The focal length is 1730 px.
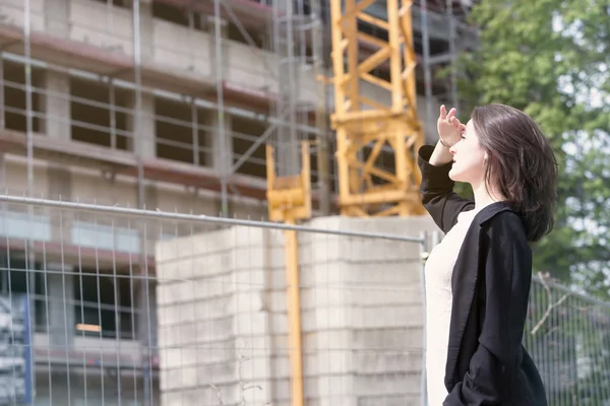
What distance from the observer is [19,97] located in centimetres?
2942

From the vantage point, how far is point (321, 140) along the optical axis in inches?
1358

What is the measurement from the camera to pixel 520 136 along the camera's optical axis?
3.48m

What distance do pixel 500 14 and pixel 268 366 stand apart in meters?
25.8

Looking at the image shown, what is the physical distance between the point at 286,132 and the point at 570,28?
20.6 ft

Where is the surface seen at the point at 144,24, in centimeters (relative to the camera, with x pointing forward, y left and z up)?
(3039, 281, 313)

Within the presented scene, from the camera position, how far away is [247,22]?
1316 inches

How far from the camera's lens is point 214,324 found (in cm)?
894

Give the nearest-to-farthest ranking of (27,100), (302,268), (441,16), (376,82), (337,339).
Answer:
(337,339) → (302,268) → (27,100) → (376,82) → (441,16)

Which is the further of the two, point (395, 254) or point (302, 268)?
point (302, 268)

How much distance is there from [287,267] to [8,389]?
3.81 metres

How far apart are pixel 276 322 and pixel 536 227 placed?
1067 centimetres

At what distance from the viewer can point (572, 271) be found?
33167 mm

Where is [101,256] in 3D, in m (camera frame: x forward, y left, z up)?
(9.96, 1.17, -0.31)

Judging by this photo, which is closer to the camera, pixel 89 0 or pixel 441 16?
pixel 89 0

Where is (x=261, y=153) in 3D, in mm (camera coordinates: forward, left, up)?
(35060, 874, 997)

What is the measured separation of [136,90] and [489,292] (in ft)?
87.4

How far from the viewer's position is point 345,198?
3162 cm

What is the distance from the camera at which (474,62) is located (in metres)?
36.5

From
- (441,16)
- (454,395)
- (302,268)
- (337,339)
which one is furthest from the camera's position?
(441,16)

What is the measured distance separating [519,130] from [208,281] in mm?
3963

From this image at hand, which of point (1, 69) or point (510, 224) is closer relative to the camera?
point (510, 224)

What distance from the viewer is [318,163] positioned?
34.5 meters
